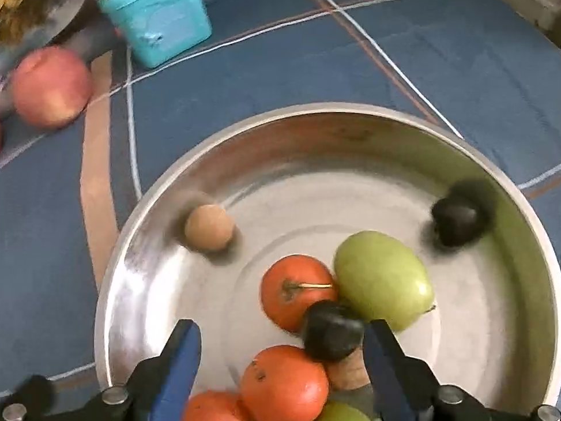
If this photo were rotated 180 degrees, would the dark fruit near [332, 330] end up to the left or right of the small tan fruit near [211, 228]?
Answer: left
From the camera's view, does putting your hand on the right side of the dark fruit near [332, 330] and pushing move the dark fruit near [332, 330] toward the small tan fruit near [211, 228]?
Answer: yes
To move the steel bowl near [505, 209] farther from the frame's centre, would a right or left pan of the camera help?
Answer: left
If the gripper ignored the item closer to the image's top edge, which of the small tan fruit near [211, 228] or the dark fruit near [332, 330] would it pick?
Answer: the dark fruit
